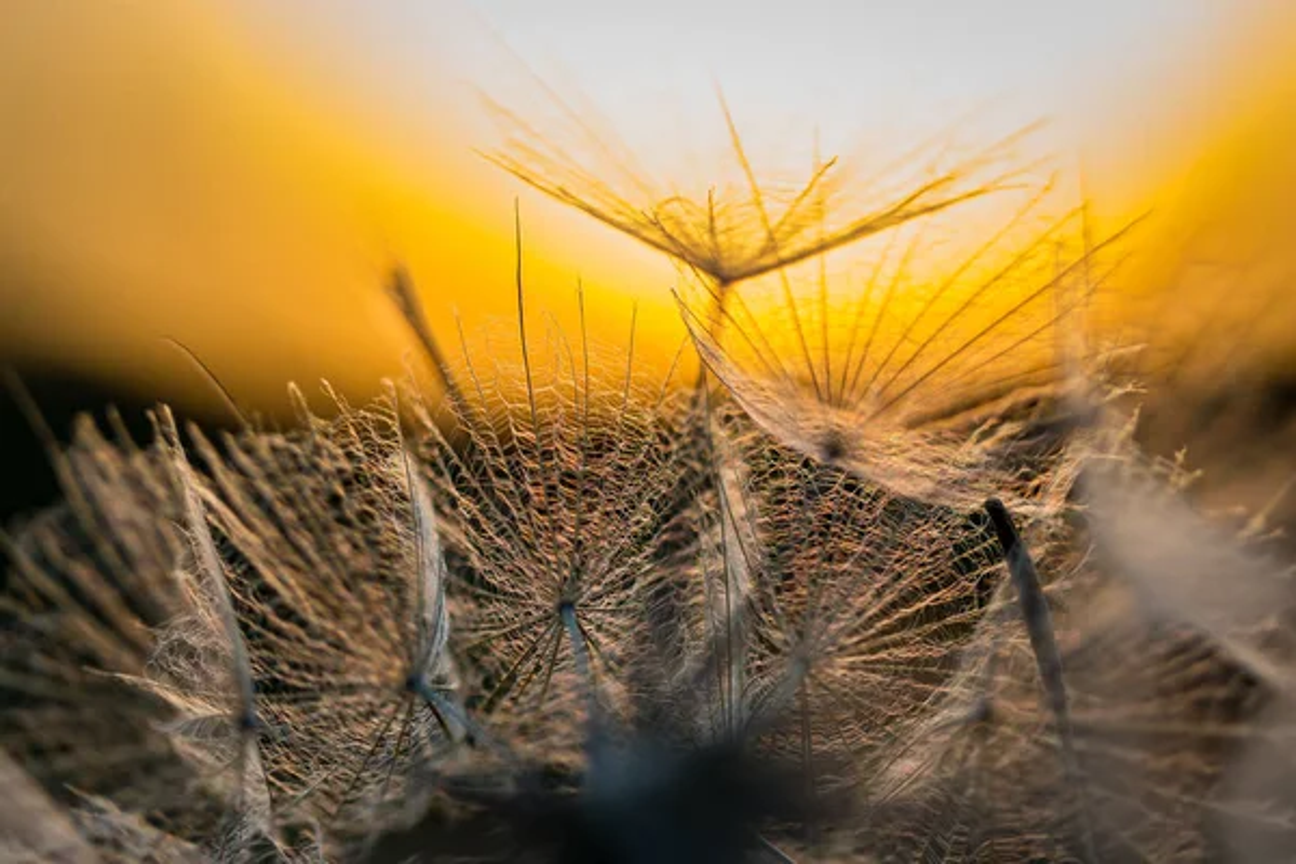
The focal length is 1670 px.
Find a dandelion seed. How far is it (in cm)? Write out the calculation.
Pixel: (914, 381)
Edge pixels: (703, 359), (1061, 385)
Size in the image = sqrt((1061 - 703)^2 + (385 - 359)^2) = 359 px
True size: about 2.0 cm
Depth = focal length * true size / size in the image = 1670 * 2.0 / 359 = 9.3 cm
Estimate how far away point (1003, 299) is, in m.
0.093
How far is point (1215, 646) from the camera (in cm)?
9.3
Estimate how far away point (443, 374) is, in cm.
9.8
